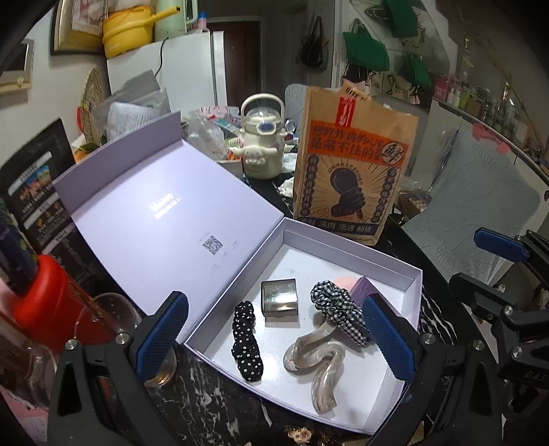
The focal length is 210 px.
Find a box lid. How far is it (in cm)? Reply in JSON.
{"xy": [165, 206], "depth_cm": 24.0}
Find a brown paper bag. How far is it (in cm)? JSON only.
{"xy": [353, 165], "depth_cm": 25.4}
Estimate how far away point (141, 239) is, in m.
0.208
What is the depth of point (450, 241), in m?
0.584
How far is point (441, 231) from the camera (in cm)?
61.6
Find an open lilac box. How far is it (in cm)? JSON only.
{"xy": [347, 244], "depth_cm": 28.1}
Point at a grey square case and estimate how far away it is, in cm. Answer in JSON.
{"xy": [280, 299], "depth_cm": 23.9}
